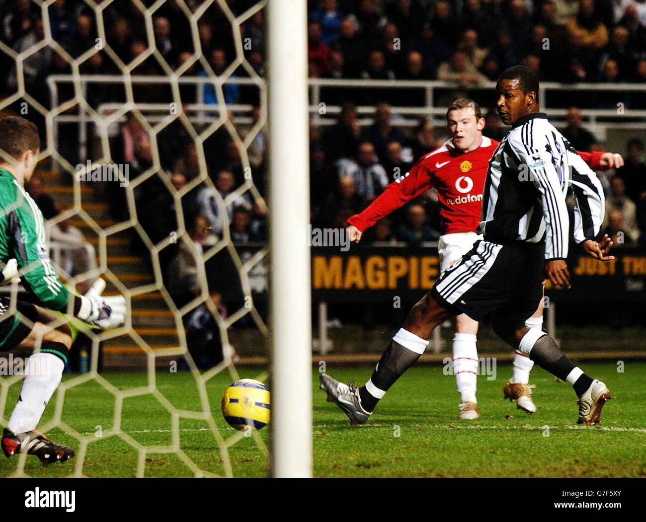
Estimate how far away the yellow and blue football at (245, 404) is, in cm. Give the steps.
Endpoints: (244, 378), (244, 429)
Actual size ~ 24.0 cm
Size in pixels = 429 - 378 = 51 px
Focal length ~ 2220 px
Depth = focal length * actual size / size in pixels = 2220 * 24.0 / 51 = 1044.7 cm
